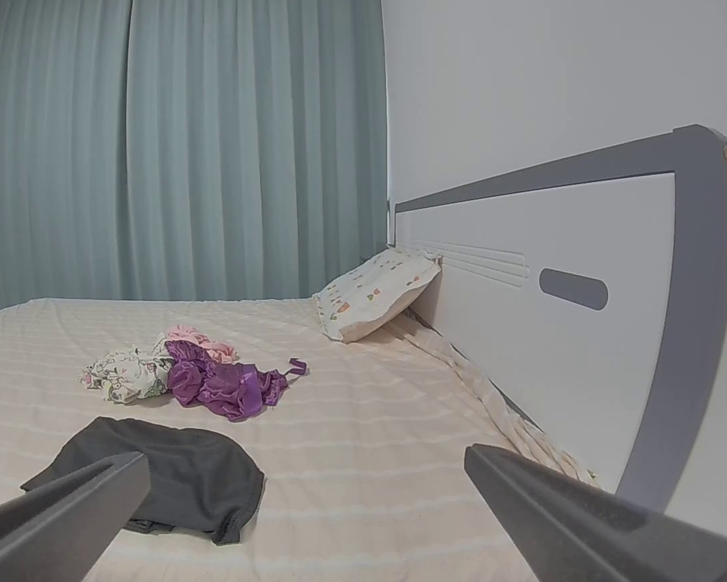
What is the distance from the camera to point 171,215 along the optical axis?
1.814 metres

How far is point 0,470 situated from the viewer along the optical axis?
0.322 m

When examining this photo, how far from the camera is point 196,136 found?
1.757 meters

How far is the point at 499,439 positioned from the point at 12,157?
3.030m

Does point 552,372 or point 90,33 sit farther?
point 90,33

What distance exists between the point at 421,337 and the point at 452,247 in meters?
0.290

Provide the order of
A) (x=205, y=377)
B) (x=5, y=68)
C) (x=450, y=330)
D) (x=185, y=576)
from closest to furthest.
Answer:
(x=185, y=576), (x=205, y=377), (x=450, y=330), (x=5, y=68)

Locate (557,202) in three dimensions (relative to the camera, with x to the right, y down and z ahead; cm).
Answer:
(31.0, -13.5, 51.8)

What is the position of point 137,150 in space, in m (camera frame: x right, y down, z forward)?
(-1.324, -0.850, 1.711)

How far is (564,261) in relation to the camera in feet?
1.661

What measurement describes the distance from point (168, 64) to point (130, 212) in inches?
37.30

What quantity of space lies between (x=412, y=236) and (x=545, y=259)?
84.4 centimetres

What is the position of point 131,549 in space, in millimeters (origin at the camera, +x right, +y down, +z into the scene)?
(-253, 306, 290)

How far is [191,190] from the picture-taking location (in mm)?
1808

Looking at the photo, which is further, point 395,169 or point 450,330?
point 395,169

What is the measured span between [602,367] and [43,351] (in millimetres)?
1364

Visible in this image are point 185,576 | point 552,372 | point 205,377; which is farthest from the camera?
point 205,377

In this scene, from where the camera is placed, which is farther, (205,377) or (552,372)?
(205,377)

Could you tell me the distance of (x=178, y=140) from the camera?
5.717 feet

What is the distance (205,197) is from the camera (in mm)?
1827

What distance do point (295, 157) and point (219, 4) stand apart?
1132mm

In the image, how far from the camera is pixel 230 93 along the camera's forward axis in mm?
1744

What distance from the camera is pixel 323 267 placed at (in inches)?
80.14
